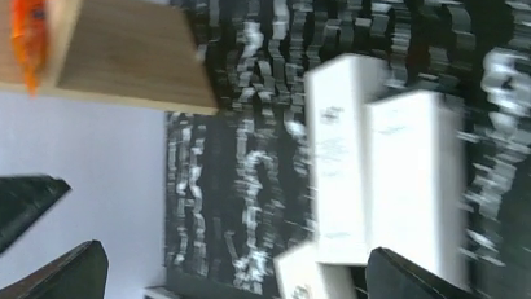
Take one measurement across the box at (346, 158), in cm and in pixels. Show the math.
Actual size ≈ 16.6 cm
Opposite edges: (346, 55), (346, 264)
Size in the image = 264 - 55 = 209 px
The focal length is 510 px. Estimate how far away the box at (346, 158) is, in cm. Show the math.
Depth = focal length × actual size / size in the image = 510 × 16.6 / 209 = 40.5 cm
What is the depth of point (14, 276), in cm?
72.9
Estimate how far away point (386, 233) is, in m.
0.37
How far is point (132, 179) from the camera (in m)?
0.82
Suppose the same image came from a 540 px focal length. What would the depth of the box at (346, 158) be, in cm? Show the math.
Depth = focal length × actual size / size in the image = 540 × 16.6 / 209 = 42.9 cm
